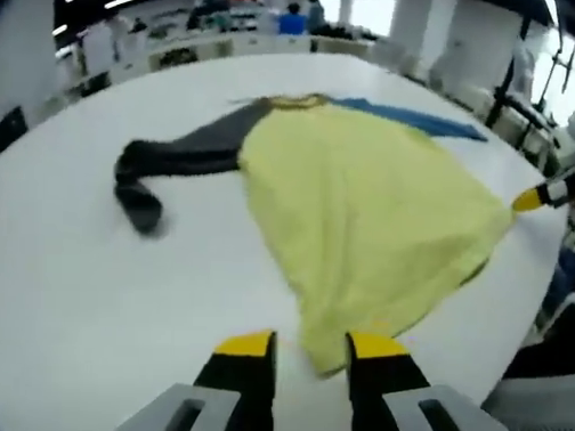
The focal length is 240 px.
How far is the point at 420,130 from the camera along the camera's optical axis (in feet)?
1.36

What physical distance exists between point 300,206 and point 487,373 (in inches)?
9.44

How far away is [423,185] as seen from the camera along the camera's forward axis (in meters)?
0.28

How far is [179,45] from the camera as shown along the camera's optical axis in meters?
1.66

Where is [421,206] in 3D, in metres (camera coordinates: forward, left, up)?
(0.248, -0.153, 0.012)

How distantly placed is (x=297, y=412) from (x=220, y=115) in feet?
1.39

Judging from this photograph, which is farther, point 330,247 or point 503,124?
point 503,124

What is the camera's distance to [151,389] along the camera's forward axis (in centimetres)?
11.5

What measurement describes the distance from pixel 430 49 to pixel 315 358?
184.21 inches

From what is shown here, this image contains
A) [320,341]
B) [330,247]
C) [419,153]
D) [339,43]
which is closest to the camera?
[320,341]

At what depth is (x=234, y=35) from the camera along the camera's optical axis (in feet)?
5.96

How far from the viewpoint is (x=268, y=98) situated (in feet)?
1.39

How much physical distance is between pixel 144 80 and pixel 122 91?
0.346ft

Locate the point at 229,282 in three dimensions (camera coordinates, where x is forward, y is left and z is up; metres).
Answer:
(0.181, 0.046, -0.051)

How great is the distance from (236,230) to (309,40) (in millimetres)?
2561

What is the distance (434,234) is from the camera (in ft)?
0.72

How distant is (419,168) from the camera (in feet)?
0.99

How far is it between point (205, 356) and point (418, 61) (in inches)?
172.22

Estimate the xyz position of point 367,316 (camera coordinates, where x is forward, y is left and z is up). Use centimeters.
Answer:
(16.2, -5.9, -7.5)

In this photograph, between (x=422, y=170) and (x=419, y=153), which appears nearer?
(x=422, y=170)

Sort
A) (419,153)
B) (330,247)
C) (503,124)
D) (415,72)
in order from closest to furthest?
1. (330,247)
2. (419,153)
3. (503,124)
4. (415,72)

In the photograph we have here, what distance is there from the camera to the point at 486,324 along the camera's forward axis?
5.86 inches
